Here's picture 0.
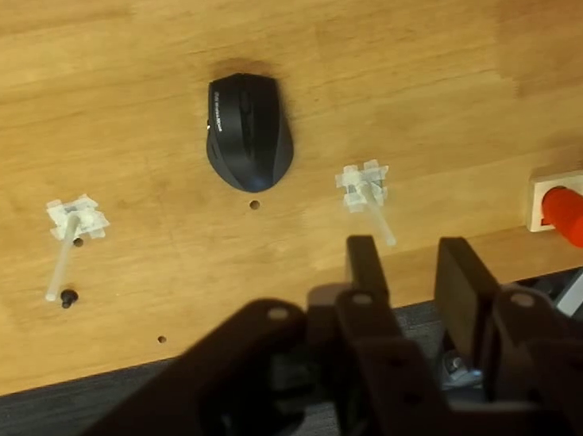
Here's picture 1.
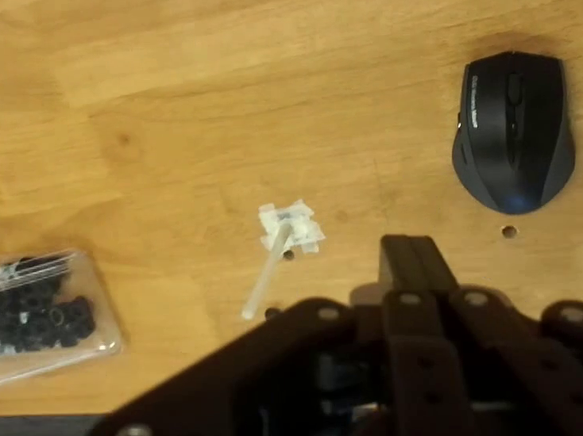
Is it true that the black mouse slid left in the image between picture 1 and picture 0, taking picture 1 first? yes
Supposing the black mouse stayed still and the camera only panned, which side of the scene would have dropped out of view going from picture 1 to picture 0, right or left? left
